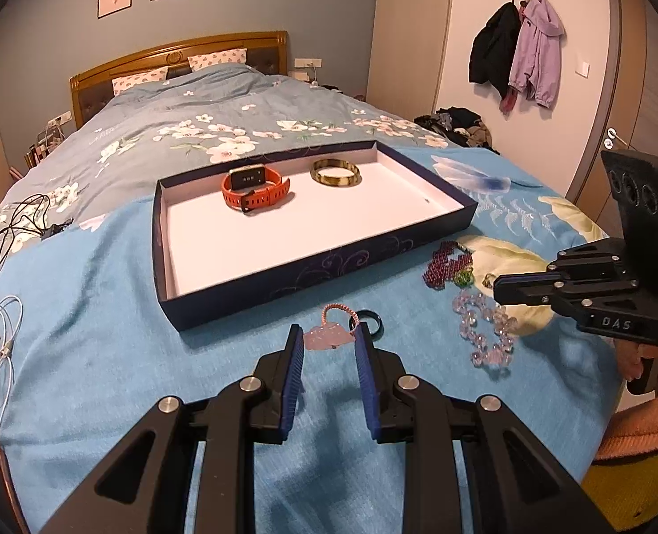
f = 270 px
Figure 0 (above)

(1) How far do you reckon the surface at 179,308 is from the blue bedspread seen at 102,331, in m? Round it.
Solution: Going straight from the surface at 179,308 to the blue bedspread seen at 102,331 covers 0.08 m.
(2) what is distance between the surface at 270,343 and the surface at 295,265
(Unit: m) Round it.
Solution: The surface at 270,343 and the surface at 295,265 are 0.05 m apart.
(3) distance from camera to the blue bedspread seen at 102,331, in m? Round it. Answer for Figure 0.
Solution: The range from the camera to the blue bedspread seen at 102,331 is 0.15 m.
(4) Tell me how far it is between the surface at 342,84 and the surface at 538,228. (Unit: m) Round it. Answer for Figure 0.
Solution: Taking depth into account, the surface at 342,84 and the surface at 538,228 are 2.55 m apart.
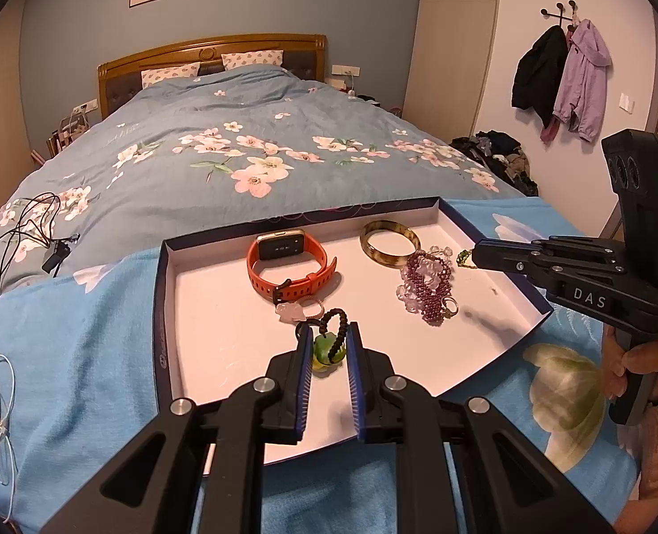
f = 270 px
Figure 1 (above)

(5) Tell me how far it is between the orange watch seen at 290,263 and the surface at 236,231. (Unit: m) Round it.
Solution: Between the orange watch seen at 290,263 and the surface at 236,231, the distance is 0.06 m.
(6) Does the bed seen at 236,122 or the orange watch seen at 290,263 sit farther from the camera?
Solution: Comparing the bed seen at 236,122 with the orange watch seen at 290,263, the object at greater depth is the bed.
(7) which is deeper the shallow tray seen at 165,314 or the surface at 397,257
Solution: Of the pair the shallow tray seen at 165,314 and the surface at 397,257, the one farther out is the surface at 397,257.
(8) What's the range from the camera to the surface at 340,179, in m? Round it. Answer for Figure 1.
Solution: The camera is separated from the surface at 340,179 by 0.50 m.
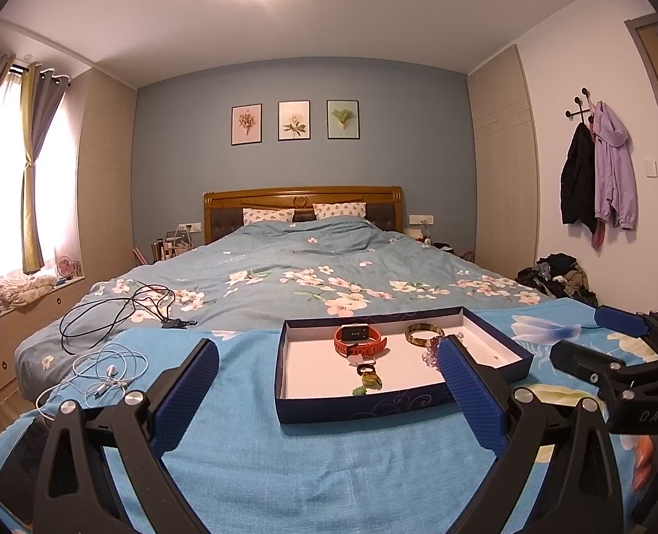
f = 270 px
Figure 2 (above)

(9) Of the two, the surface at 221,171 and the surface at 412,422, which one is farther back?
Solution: Out of the surface at 221,171 and the surface at 412,422, the one further from the camera is the surface at 221,171.
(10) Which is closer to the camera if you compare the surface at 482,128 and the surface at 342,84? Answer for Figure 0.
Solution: The surface at 482,128 and the surface at 342,84 differ in depth, and the closer of them is the surface at 482,128.
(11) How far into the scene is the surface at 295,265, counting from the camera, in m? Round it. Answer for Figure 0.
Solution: From the lens, the surface at 295,265 is about 0.17 m away.
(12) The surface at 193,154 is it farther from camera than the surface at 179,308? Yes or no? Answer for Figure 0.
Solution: yes
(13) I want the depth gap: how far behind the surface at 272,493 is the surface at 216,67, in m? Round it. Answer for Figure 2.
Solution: With the surface at 272,493 set to zero depth, the surface at 216,67 sits at 1.90 m.
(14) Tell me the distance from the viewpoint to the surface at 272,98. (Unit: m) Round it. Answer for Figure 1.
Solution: The range from the camera to the surface at 272,98 is 1.30 m.
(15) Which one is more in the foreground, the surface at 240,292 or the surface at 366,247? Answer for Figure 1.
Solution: Comparing how far the surface at 240,292 and the surface at 366,247 are from the camera, the nearer is the surface at 240,292.
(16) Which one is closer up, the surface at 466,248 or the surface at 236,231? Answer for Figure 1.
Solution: Weighing the surface at 466,248 against the surface at 236,231 for camera distance, the nearer is the surface at 236,231.
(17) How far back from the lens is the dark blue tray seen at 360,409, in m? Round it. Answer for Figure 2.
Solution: The range from the camera to the dark blue tray seen at 360,409 is 0.23 m.
